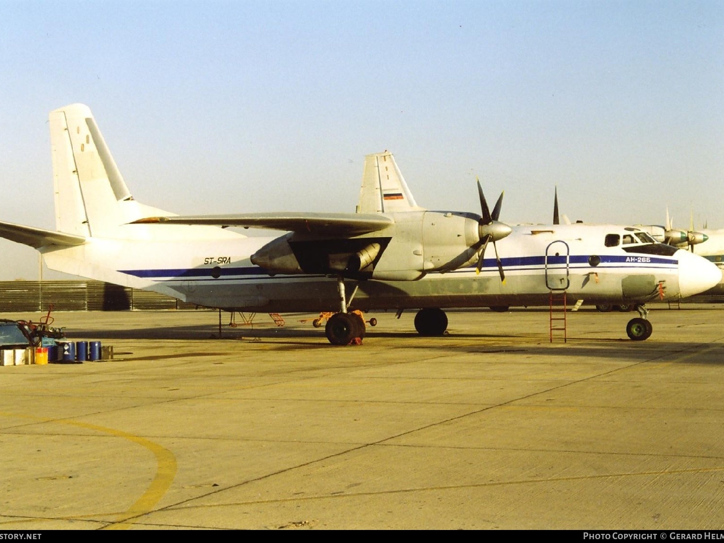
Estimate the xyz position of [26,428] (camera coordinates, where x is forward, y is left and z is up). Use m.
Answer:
(10.55, 4.47, -2.09)

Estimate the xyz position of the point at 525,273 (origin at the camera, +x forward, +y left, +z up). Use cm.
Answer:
(2566, -528, -6)

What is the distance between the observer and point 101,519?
6.23 m

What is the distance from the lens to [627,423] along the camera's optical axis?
33.0 feet

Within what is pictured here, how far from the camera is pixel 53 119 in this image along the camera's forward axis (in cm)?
2988

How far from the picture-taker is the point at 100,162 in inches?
1178

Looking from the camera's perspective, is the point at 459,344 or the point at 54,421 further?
the point at 459,344

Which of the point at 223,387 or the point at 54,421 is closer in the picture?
the point at 54,421

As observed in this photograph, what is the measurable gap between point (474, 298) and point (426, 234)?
332 centimetres

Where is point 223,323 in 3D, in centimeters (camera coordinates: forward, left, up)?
(4576, 799, -301)

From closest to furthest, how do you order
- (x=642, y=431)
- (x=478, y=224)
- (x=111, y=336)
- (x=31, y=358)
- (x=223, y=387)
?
(x=642, y=431) < (x=223, y=387) < (x=31, y=358) < (x=478, y=224) < (x=111, y=336)

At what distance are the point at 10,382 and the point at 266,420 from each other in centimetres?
781

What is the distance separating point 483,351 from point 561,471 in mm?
13656

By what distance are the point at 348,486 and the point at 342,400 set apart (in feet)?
18.2

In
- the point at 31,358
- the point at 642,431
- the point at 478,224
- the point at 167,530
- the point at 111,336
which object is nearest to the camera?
the point at 167,530

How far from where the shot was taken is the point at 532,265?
25.6 metres

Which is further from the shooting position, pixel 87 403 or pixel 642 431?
pixel 87 403

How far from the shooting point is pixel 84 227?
1171 inches

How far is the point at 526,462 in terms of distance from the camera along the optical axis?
800 centimetres

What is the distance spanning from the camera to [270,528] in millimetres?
5917

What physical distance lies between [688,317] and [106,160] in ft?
93.3

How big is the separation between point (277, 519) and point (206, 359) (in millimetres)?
15304

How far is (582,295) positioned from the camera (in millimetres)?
25333
